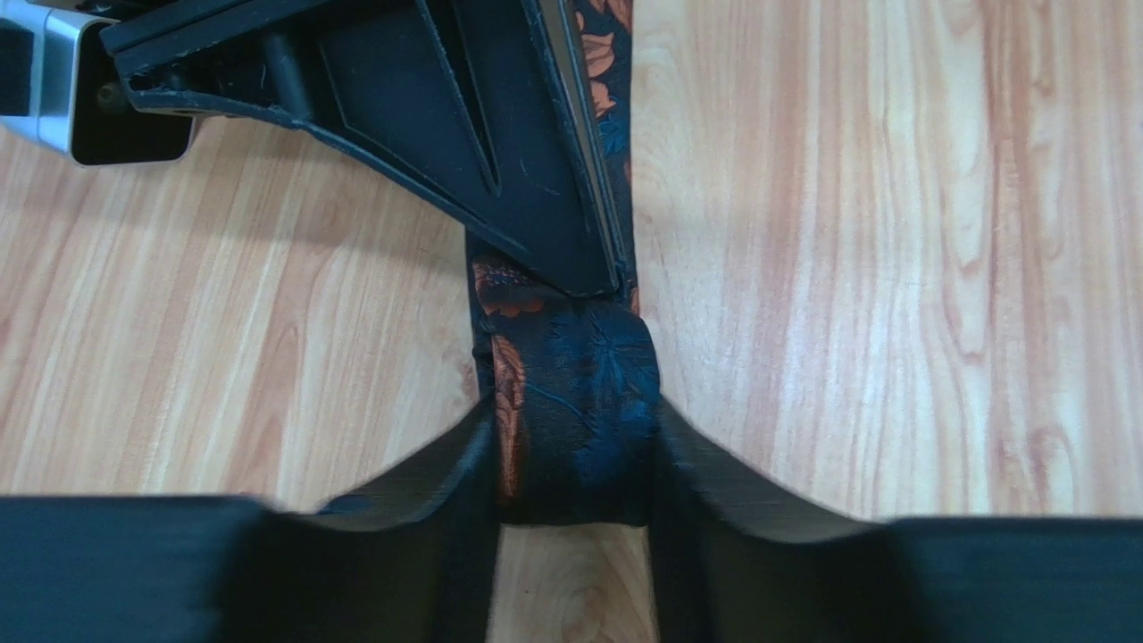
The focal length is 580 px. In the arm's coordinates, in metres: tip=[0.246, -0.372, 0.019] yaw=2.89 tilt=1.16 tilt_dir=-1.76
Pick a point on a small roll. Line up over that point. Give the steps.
Small roll: at (578, 403)
Spot straight below the gripper: (576, 401)
Offset right in the image ≈ 0.006 m
Offset up in the image ≈ -0.006 m
Image right, in the arm's axes = (cos(yaw), sin(yaw)) = (cos(2.89), sin(2.89)) = (-0.969, 0.249)
Image up, in the arm's axes = (-sin(yaw), cos(yaw)) = (-0.249, -0.969)
Move = offset right × image right + offset up × image up = 0.006 × (-0.969, 0.249) + (-0.006) × (-0.249, -0.969) = (-0.004, 0.007) m
Goal = tip + move = (0.246, -0.372) + (-0.004, 0.007) = (0.242, -0.365) m
Distance to move = √((-0.004)² + 0.007²) = 0.008 m
Lined up already (within 0.02 m)? 0.008 < 0.02, so yes
